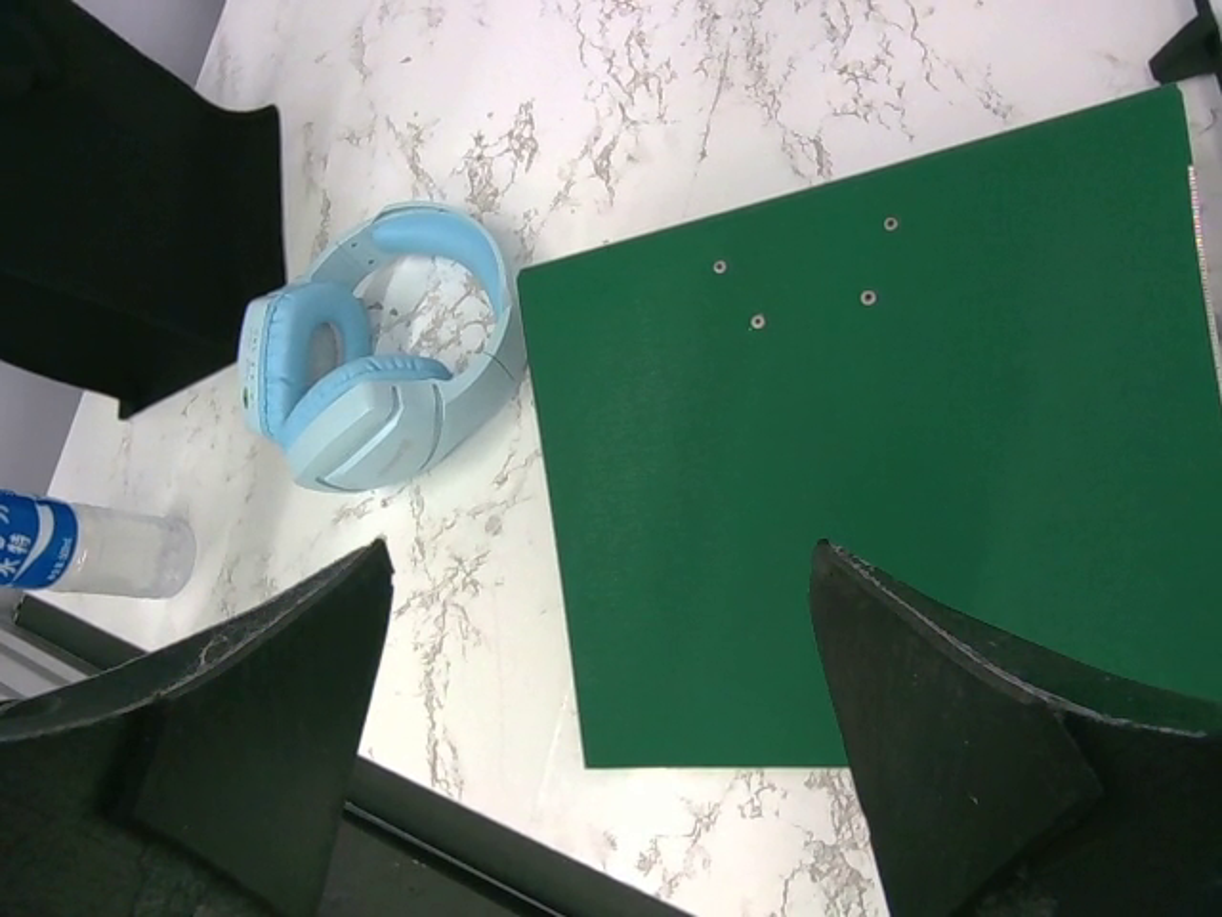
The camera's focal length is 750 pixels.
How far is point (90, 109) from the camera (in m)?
0.538
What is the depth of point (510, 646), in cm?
46.1
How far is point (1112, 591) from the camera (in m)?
0.317
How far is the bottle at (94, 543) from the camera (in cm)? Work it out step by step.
True size ≈ 6.1 cm
Edges: (86, 592), (100, 509)
Apparent size = √((100 − 86)² + (592 − 509)²) = 84 px
Distance from the camera = focal length × true size / apparent size = 750 × 6.1 / 84 = 54.5 cm
